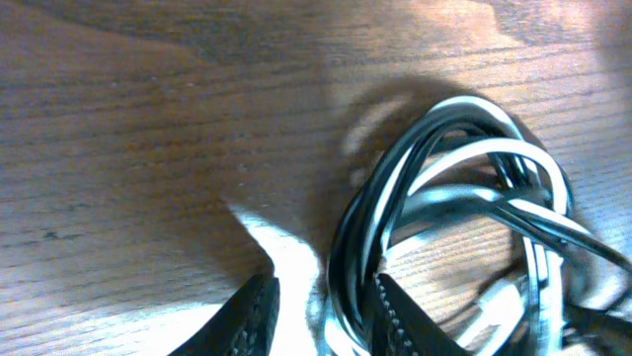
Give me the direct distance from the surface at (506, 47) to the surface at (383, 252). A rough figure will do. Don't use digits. three inches
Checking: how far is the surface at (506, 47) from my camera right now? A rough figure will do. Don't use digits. four inches
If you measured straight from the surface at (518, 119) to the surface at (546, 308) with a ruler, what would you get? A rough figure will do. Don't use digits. four inches
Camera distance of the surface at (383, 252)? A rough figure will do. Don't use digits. four inches
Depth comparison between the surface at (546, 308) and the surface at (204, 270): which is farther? the surface at (546, 308)
